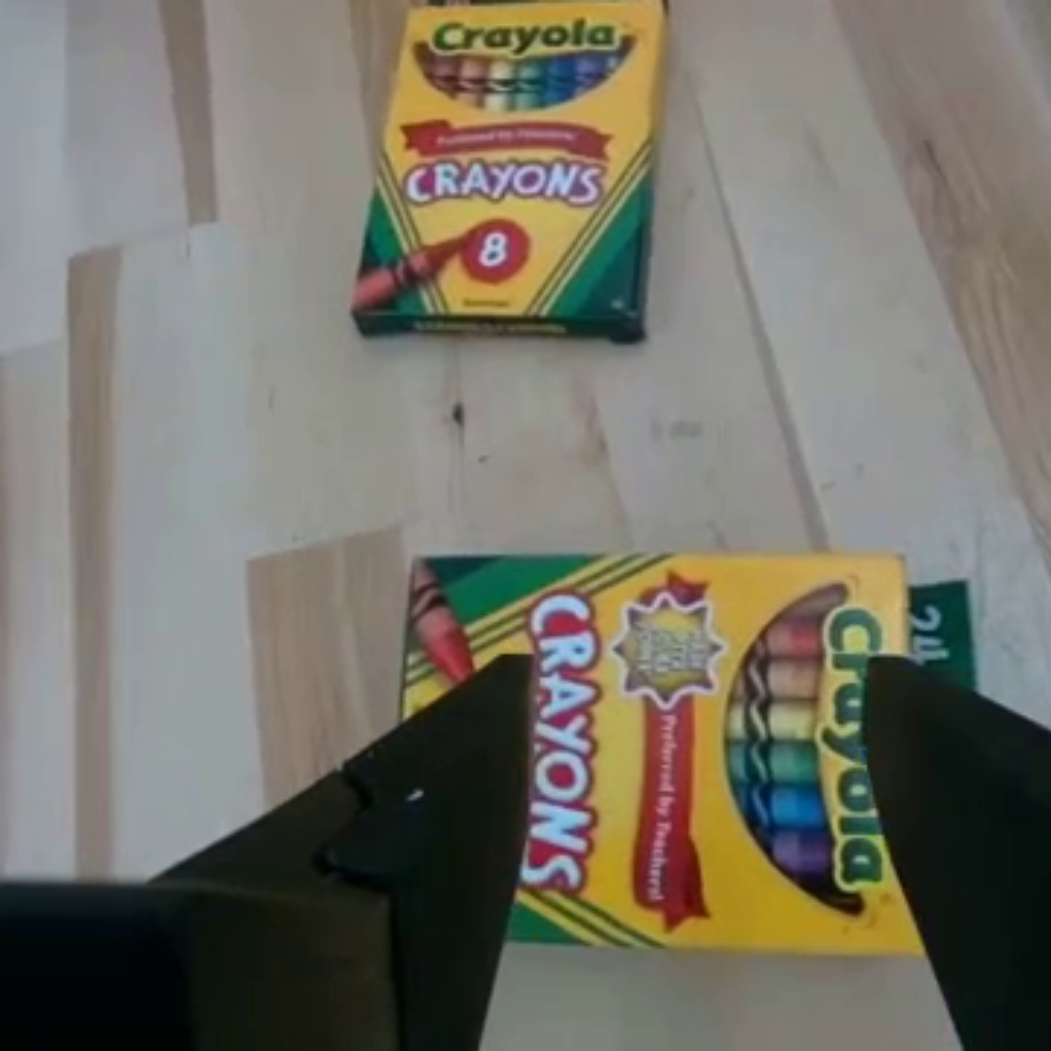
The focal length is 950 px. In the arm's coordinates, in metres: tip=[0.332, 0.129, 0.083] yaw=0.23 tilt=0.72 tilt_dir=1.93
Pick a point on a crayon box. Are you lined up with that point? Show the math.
Crayon box: at (515, 159)
Going straight down, the gripper lands at: (711, 758)
Offset right in the image ≈ -0.044 m
Offset up in the image ≈ 0.151 m
Image right, in the arm's axes = (cos(yaw), sin(yaw)) = (cos(0.23), sin(0.23)) = (0.974, 0.228)
Image up, in the arm's axes = (-sin(yaw), cos(yaw)) = (-0.228, 0.974)
Move = offset right × image right + offset up × image up = -0.044 × (0.974, 0.228) + 0.151 × (-0.228, 0.974) = (-0.077, 0.137) m
Goal = tip + move = (0.332, 0.129) + (-0.077, 0.137) = (0.255, 0.266) m
Length of the move = √((-0.077)² + 0.137²) = 0.157 m
Lined up (within 0.02 m)? 0.157 ≥ 0.02, so no
